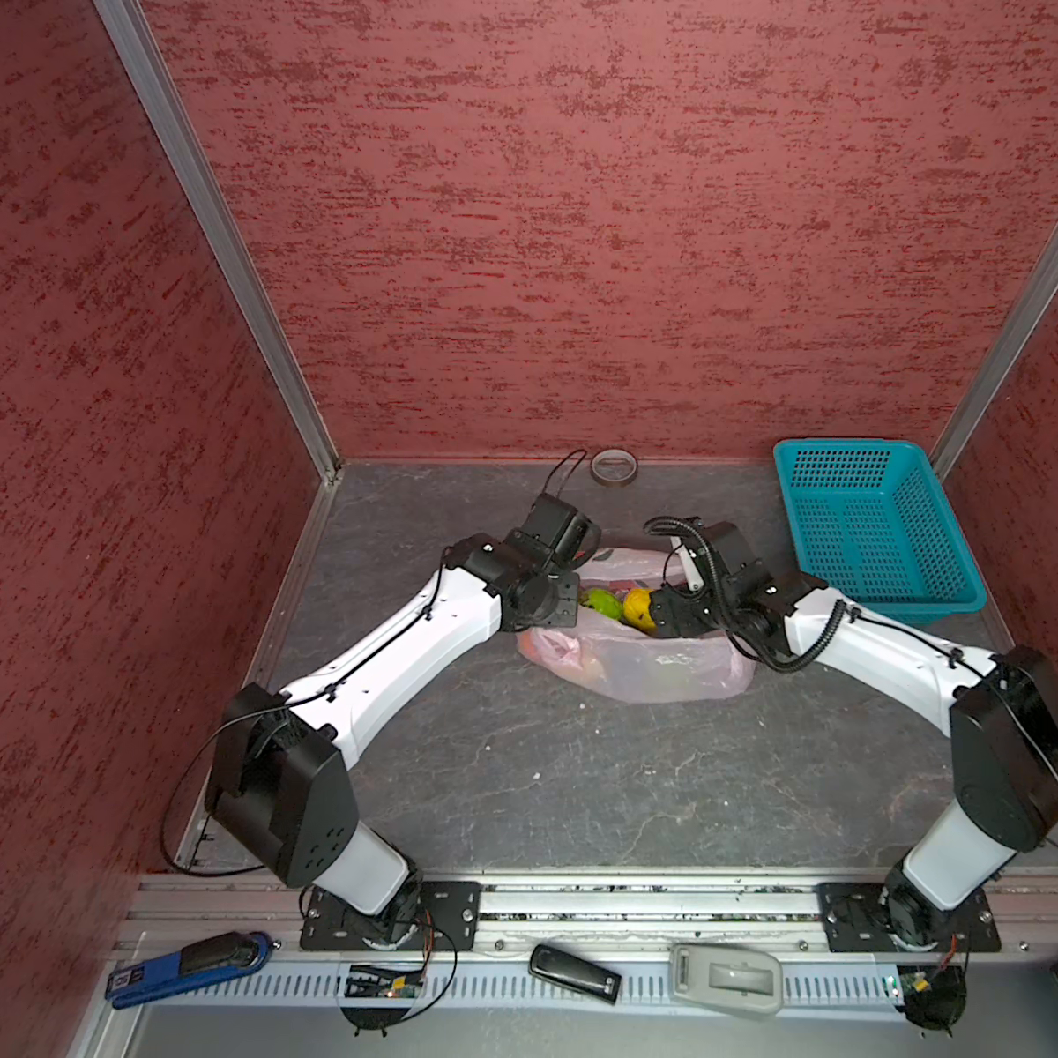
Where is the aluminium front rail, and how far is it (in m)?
(574, 916), 0.765 m
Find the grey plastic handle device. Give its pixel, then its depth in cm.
(733, 978), 69.4 cm
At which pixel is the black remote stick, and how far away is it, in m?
(552, 963), 0.687 m
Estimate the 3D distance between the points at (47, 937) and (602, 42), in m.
1.13
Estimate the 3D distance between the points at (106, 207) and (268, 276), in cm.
28.0
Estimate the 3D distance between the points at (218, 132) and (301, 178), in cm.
10.4
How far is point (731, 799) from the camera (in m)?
0.84
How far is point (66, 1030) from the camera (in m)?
0.68
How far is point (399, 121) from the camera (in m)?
0.81
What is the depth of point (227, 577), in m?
0.95
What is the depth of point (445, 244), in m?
0.93
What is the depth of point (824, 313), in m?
1.02
